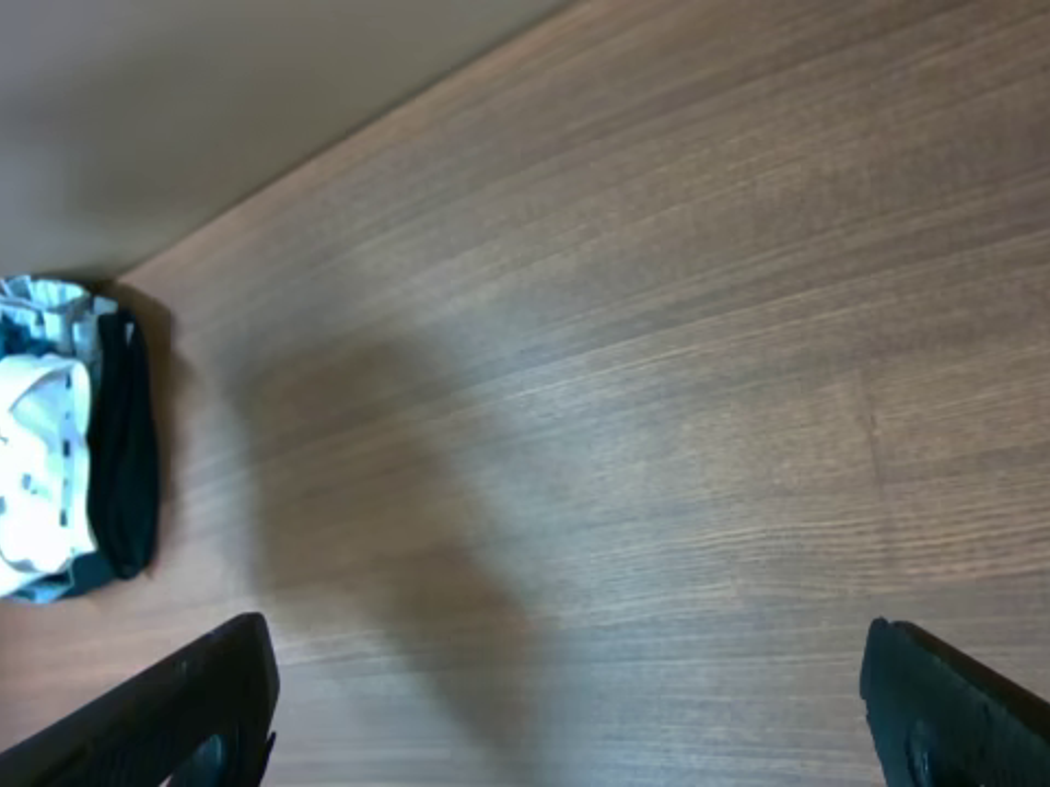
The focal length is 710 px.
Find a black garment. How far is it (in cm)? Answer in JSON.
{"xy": [121, 501], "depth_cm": 58.0}
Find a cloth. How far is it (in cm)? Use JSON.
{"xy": [1, 418], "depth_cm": 54.1}
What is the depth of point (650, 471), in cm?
38.2
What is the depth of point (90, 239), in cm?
62.2
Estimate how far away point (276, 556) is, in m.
0.517
